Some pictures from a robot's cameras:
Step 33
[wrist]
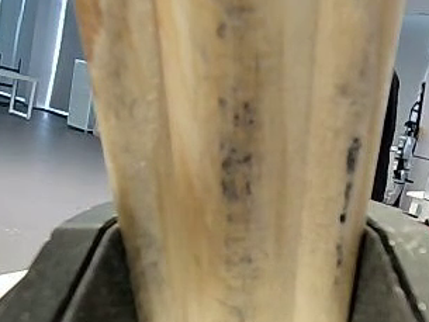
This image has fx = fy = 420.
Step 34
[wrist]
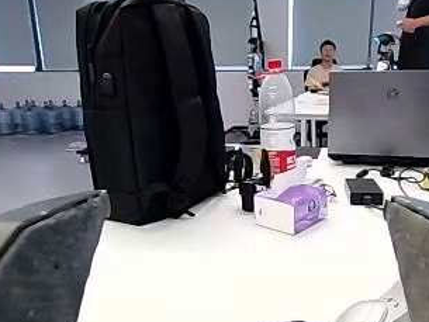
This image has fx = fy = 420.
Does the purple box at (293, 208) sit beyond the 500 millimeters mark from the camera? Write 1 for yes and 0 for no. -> 1
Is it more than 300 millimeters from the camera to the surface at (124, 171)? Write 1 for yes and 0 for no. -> 1
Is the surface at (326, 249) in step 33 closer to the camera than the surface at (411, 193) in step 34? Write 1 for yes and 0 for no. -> 1
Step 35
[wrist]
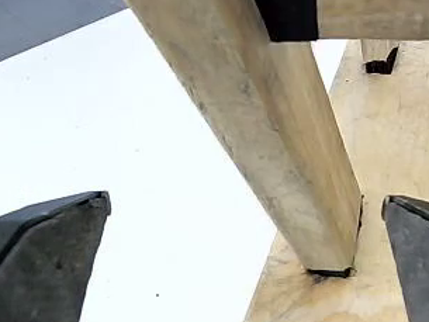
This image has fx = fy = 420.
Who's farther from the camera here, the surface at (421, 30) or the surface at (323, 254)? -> the surface at (323, 254)
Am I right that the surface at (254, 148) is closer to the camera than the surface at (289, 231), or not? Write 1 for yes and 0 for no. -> 1
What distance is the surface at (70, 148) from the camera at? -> 292 millimeters
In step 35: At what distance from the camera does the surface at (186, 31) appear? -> 79 millimeters
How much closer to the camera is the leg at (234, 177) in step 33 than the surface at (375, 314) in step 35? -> 66 millimeters
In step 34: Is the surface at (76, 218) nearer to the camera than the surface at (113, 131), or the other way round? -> the surface at (76, 218)
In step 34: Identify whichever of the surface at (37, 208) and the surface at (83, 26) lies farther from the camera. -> the surface at (83, 26)
